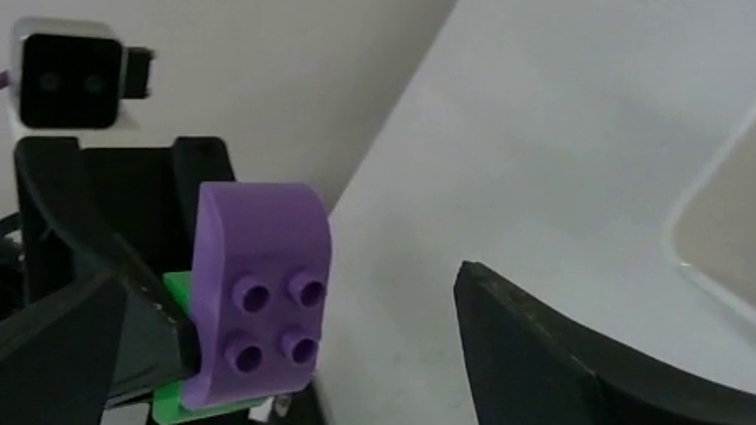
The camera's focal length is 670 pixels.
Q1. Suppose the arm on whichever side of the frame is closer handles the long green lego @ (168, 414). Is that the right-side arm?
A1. no

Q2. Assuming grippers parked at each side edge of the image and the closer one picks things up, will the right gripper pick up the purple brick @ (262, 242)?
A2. no

